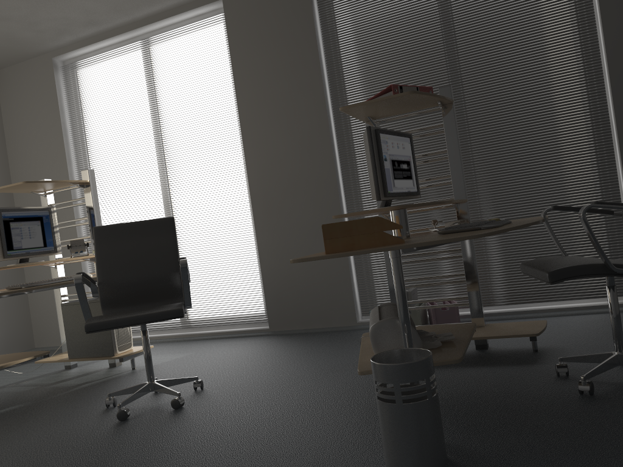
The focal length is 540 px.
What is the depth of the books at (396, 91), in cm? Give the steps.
Opposite edges: (367, 99), (433, 91)
Real span ≈ 37.8 cm
Apparent span = √((433 - 367)² + (99 - 91)²) = 66 px
Distance from the camera = focal length · real span / apparent span = 540 · 37.8 / 66 = 309.3 cm
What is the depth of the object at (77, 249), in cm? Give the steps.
Opposite edges: (66, 245), (88, 245)
Real span ≈ 17.1 cm
Apparent span = 88 - 66 = 22 px
Distance from the camera = focal length · real span / apparent span = 540 · 17.1 / 22 = 419.7 cm
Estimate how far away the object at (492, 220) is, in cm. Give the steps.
Opposite edges: (483, 220), (500, 218)
Real span ≈ 9.8 cm
Apparent span = √((500 - 483)² + (220 - 218)²) = 17 px
Distance from the camera = focal length · real span / apparent span = 540 · 9.8 / 17 = 311.3 cm
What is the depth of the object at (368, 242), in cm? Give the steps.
Opposite edges: (324, 248), (400, 237)
Real span ≈ 31.3 cm
Apparent span = √((400 - 324)² + (248 - 237)²) = 77 px
Distance from the camera = focal length · real span / apparent span = 540 · 31.3 / 77 = 219.5 cm
